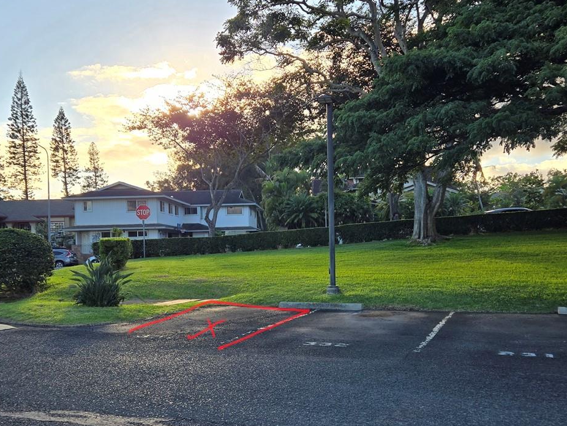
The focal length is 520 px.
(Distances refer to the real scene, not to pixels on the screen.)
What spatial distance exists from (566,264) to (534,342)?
1034cm

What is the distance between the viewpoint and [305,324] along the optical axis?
977 cm

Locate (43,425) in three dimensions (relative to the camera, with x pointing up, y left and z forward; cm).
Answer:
(-190, 215, 453)

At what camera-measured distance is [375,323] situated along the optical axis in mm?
9753

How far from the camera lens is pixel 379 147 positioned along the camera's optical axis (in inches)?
566

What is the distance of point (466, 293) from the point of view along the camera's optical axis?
40.5 ft

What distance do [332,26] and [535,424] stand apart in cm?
2482

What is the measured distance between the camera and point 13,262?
13967mm

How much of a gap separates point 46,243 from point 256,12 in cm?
1744

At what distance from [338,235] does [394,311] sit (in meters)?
25.0

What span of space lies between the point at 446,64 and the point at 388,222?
71.9 feet

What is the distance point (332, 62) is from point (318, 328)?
963 inches

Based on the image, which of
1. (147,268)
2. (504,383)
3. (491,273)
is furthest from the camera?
(147,268)

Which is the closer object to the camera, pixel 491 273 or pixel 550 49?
pixel 550 49

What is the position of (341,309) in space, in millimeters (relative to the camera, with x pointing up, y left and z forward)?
(-2216, -1345, 11800)

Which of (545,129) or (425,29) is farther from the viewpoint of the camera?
(425,29)

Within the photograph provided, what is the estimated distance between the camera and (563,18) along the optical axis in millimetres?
13567

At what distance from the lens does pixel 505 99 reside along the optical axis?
1503cm

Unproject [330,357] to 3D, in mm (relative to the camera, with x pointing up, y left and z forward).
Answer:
(-1993, -659, 7059)

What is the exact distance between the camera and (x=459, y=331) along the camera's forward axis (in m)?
8.73

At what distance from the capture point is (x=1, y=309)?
12205 millimetres

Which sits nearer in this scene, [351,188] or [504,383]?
[504,383]

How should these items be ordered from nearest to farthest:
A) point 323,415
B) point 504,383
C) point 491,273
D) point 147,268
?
point 323,415 < point 504,383 < point 491,273 < point 147,268
